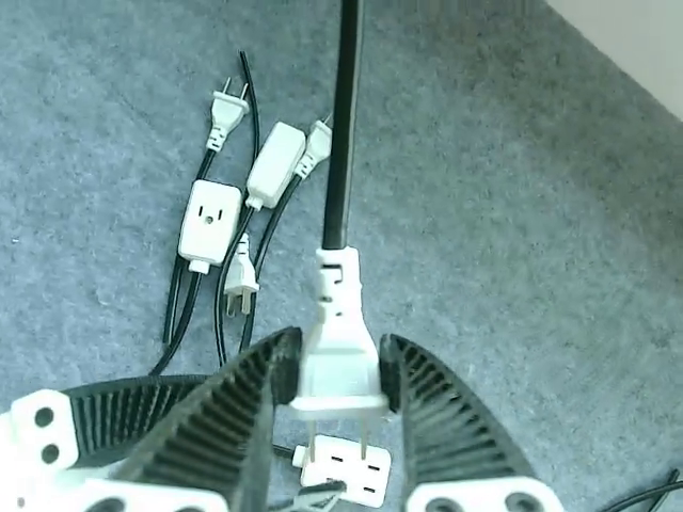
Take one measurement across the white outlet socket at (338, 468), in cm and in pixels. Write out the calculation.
Actual span ≈ 5.7 cm
Opposite edges: (293, 457), (388, 480)
Span in pixels = √((388 - 293)² + (480 - 457)²) = 98 px
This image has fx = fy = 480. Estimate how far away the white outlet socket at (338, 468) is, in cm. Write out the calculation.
Distance from the camera = focal length × actual span / span in pixels = 480 × 5.7 / 98 = 27.9 cm
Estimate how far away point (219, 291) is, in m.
0.299
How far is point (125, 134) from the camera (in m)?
0.327
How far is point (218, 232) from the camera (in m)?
0.300
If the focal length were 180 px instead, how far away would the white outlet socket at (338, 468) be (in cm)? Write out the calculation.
Distance from the camera = focal length × actual span / span in pixels = 180 × 5.7 / 98 = 10.5 cm
